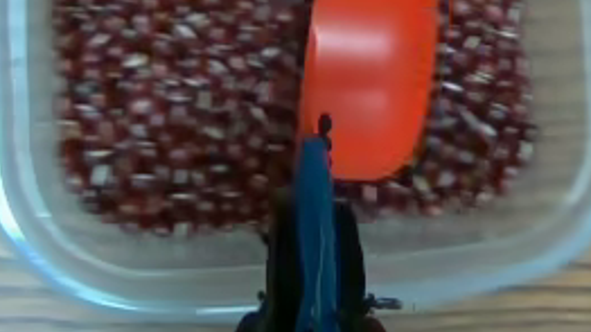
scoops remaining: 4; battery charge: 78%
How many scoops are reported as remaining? There are 4 scoops remaining.
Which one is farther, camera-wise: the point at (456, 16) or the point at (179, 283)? The point at (456, 16).
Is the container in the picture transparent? Yes, it is.
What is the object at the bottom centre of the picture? A black and blue gripper.
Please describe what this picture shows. A gripper with a blue strip is positioned at a red-orange scoop resting in a clear container of small, dark red bean-like pieces.
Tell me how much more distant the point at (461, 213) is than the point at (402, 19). About 2.2 in.
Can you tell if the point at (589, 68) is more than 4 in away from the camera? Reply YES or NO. YES.
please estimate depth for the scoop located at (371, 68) About 6.2 in.
